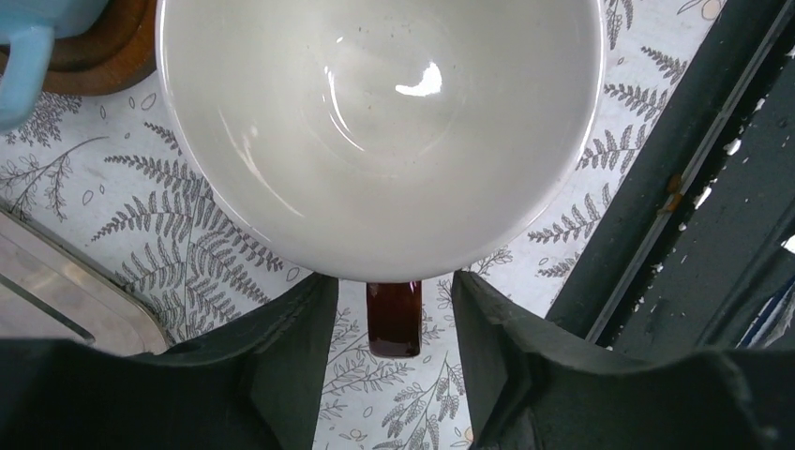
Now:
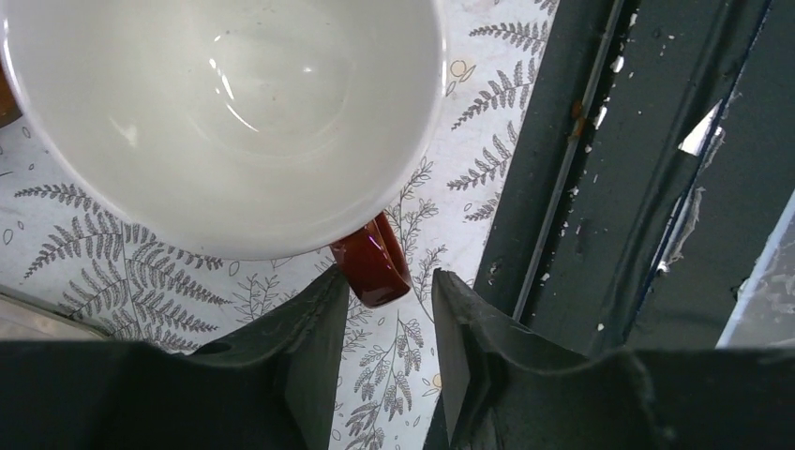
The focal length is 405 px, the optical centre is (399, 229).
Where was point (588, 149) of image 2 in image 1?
[682, 227]
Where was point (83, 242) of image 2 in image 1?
[155, 217]
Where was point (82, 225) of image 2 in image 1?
[158, 201]
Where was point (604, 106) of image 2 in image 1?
[709, 187]
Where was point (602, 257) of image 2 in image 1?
[673, 342]
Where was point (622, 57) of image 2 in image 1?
[739, 140]
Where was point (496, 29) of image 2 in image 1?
[613, 89]
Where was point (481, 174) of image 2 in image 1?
[565, 231]
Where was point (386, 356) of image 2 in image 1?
[423, 396]
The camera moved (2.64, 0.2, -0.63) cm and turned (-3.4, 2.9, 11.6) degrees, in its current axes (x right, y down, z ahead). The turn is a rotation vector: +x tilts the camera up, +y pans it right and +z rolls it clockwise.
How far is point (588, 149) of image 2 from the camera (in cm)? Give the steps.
Same point in image 1: (682, 227)
Lens distortion: small
Without the rotation = (682, 227) rotated by (3.4, -2.9, -11.6) degrees = (646, 150)
Shift in x = 646 - 588 = 58 px
Pixels from centre = 646 - 399 = 247 px
Depth = (focal length · move right - pixels from centre · move ahead) / shift = (405 · 2.64 - 247 · (-0.63)) / 58 = (1069.2 - (-155.61)) / 58 = 1224.81 / 58 = 21.1 cm
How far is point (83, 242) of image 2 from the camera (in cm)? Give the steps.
Same point in image 1: (155, 217)
Lens distortion: small
Without the rotation = (155, 217) rotated by (3.4, -2.9, -11.6) degrees = (127, 245)
Shift in x = 127 - 83 = 44 px
Pixels from centre = 127 - 399 = -272 px
Depth = (focal length · move right - pixels from centre · move ahead) / shift = (405 · 2.64 - (-272) · (-0.63)) / 44 = (1069.2 - 171.36) / 44 = 897.84 / 44 = 20.4 cm
